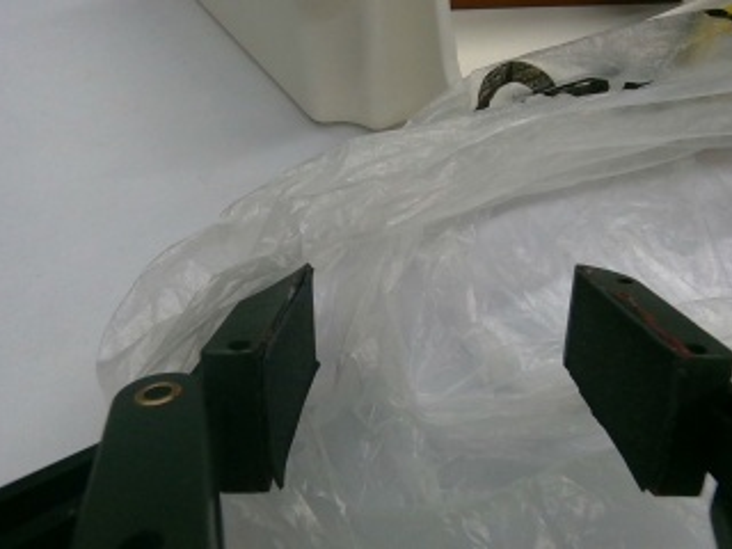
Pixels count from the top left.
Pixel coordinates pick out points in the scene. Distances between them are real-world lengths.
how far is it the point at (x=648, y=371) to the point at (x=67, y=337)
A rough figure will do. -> 0.13 m
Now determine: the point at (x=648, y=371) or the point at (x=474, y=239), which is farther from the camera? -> the point at (x=474, y=239)
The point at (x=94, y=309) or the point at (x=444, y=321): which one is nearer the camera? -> the point at (x=444, y=321)
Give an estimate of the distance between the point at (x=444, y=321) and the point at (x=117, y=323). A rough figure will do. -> 0.08 m
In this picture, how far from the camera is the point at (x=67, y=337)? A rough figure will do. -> 0.13 m
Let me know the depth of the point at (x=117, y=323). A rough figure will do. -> 0.12 m
